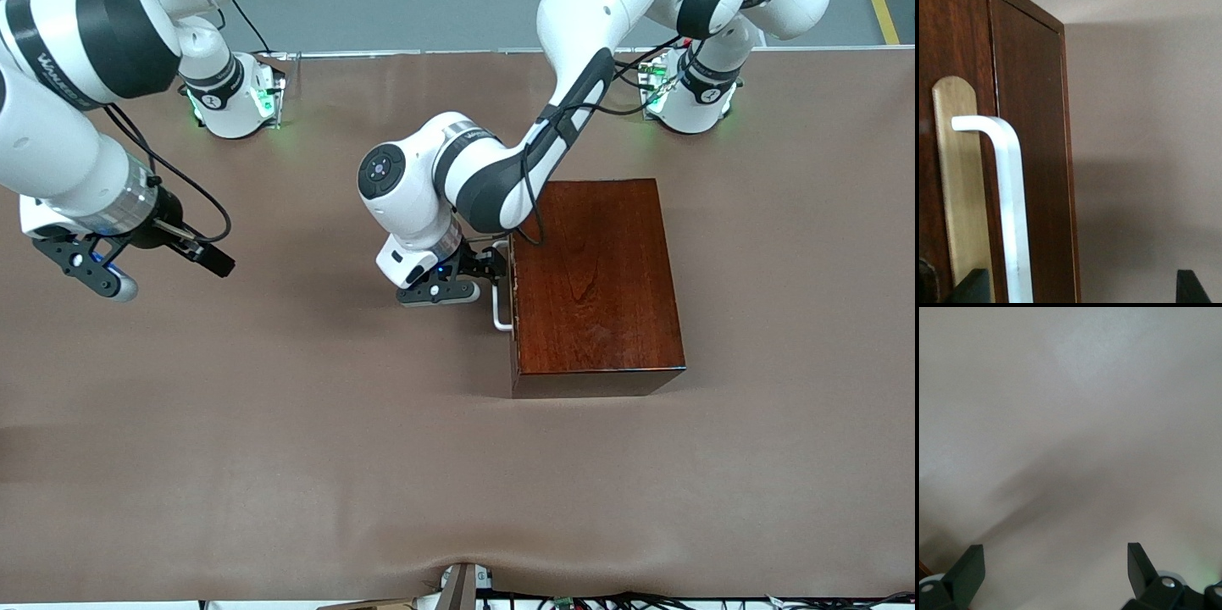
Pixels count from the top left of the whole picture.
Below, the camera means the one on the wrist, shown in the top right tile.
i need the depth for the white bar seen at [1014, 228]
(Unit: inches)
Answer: 6.4
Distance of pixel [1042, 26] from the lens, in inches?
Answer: 10.7
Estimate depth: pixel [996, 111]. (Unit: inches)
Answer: 8.3
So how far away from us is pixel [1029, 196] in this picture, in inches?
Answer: 9.4
